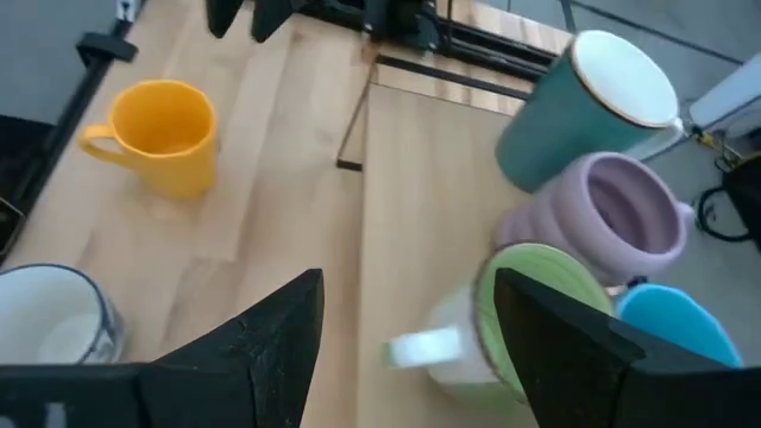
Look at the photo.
the on-screen vertical direction for getting the pale handle at <426, 348> to the lavender mug at <633, 227> is up
compared to the lavender mug at <633, 227>, the pale handle at <426, 348> is more to the left in this shot.
